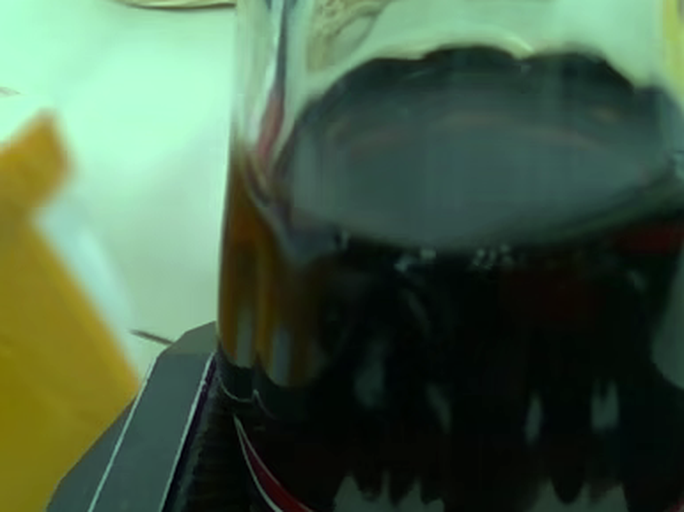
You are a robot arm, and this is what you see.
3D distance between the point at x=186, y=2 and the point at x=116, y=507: 36.0 centimeters.
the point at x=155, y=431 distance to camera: 6.5 centimeters.
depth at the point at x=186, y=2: 37.6 centimeters.
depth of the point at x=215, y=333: 7.7 centimeters.
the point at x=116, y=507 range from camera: 5.8 centimeters.
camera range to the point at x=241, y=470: 7.2 centimeters.
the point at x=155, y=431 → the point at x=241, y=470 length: 1.1 centimeters.
